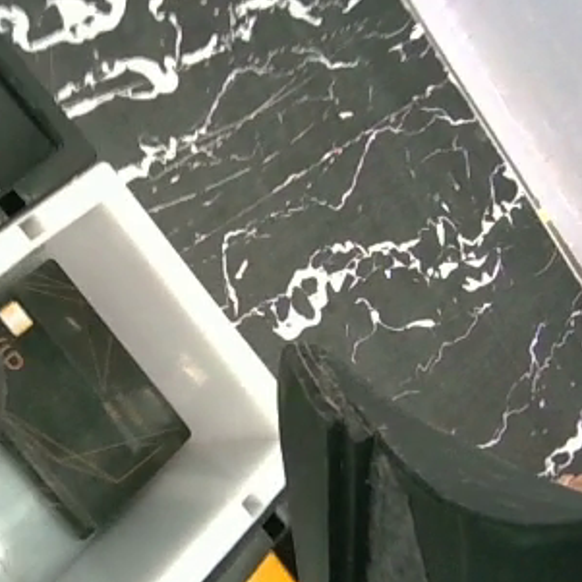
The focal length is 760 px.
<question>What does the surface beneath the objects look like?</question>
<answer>It is a black, marble-like surface with white veins.</answer>
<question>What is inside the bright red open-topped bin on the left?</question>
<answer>The bin is white or light grey, not red.</answer>
<question>Looking at the picture, what's the actual width of the item located at (68, 414)?</question>
<answer>7.5 centimeters</answer>
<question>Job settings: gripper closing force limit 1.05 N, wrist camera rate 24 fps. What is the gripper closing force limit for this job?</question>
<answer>The gripper closing force limit is 1.05 N.</answer>
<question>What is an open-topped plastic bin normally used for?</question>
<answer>Holding or sorting items</answer>
